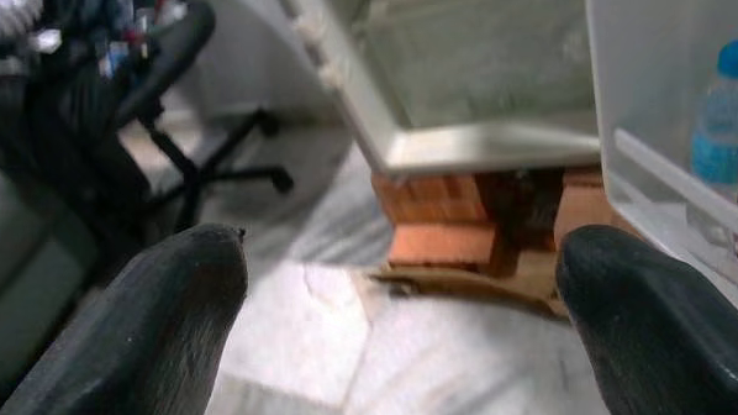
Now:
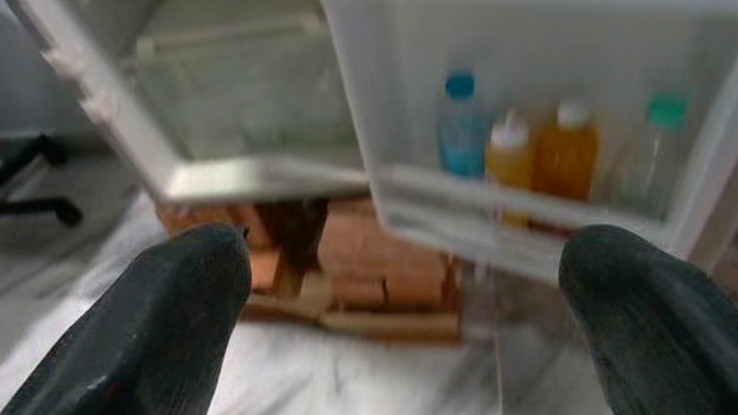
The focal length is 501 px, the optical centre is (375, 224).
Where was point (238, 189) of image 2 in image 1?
[459, 159]
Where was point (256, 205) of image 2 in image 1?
[475, 176]
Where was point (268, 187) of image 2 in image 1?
[492, 156]
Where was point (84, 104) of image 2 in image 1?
[320, 71]
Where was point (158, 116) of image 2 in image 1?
[382, 82]
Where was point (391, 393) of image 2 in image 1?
hidden
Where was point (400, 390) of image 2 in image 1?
hidden
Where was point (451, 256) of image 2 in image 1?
hidden
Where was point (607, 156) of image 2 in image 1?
out of view
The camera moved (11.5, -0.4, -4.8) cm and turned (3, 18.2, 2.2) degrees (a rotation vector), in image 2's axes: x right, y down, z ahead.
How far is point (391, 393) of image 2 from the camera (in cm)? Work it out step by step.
Match in image 1: hidden, so can't triangulate
Depth by eye ~ 84.8 cm
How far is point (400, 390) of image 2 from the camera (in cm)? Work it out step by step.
Match in image 1: hidden, so can't triangulate
Depth by eye ~ 84.7 cm
